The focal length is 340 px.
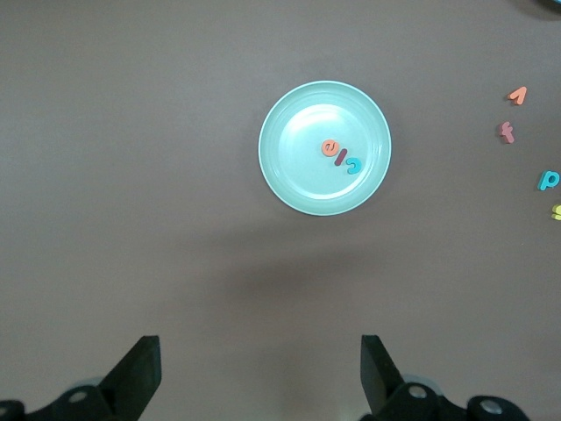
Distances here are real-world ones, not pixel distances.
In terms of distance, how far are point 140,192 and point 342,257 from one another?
34.2cm

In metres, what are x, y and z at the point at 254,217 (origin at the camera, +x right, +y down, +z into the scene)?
(-0.046, 0.004, 0.548)

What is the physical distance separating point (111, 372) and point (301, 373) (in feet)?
1.780

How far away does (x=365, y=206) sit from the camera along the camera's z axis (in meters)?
0.546

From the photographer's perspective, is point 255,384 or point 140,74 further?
point 255,384

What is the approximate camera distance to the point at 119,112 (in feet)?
1.695

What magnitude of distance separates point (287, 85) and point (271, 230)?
0.225 m

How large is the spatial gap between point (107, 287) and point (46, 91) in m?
0.321

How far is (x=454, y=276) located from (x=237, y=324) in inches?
14.81

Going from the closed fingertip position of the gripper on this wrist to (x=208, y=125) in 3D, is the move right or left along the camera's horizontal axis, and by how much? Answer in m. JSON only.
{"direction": "left", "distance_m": 0.105}

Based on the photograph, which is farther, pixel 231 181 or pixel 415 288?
pixel 415 288

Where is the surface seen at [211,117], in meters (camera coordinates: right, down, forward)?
(-0.109, -0.149, 0.518)

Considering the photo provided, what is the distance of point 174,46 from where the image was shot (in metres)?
0.499

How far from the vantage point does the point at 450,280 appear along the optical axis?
56.9 centimetres

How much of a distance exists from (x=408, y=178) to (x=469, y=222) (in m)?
0.128

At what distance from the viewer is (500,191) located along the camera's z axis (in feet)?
1.776

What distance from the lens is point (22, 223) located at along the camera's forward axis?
0.549 metres

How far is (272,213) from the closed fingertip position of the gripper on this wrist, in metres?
0.388

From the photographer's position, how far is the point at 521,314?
58.2 cm

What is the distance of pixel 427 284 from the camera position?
571 mm

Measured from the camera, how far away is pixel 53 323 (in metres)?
0.583

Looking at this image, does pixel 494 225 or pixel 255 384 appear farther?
pixel 255 384

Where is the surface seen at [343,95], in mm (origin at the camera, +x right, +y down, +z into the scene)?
(88, -175, 499)

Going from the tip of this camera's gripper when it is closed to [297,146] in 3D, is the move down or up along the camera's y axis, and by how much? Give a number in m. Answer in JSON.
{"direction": "up", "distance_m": 0.167}

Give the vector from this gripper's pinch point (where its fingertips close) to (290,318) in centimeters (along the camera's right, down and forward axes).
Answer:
(2.3, 11.7, 41.8)
